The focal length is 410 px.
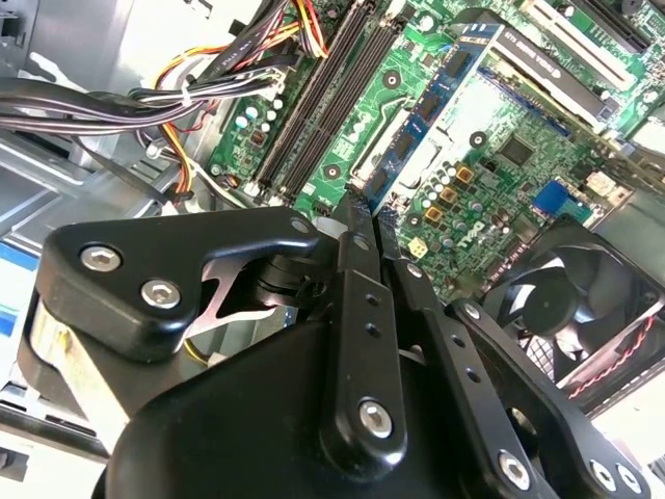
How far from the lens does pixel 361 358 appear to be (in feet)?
0.24

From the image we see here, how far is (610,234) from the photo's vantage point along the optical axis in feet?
0.87

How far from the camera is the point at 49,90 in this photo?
0.18 meters

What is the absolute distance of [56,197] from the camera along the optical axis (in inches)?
7.85

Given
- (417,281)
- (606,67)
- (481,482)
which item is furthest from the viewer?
(606,67)

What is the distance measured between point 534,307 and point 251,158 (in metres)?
0.21

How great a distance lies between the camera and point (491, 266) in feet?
1.12

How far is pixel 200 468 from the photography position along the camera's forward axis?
0.05m

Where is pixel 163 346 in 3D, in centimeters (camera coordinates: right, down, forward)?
(-2.8, 1.7, 7.0)

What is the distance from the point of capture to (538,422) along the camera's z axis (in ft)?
0.30

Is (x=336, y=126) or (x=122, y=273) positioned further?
(x=336, y=126)

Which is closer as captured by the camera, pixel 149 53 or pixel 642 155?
pixel 642 155

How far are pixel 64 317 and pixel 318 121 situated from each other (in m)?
0.23

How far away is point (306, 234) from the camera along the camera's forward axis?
11.3 centimetres

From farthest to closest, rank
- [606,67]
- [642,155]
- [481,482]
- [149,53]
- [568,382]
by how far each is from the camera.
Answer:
[149,53] → [606,67] → [642,155] → [568,382] → [481,482]

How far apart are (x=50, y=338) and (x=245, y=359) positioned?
3.7 centimetres

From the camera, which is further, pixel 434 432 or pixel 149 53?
pixel 149 53

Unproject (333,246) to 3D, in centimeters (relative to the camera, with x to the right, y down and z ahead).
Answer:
(0.1, 0.0, 12.1)

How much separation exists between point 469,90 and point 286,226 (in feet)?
0.71

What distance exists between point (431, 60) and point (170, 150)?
0.593ft

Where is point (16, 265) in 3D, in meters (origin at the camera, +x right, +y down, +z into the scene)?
(-0.126, 0.007, 0.163)

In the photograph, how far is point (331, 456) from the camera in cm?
6.1

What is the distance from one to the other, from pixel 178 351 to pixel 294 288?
4.1 centimetres
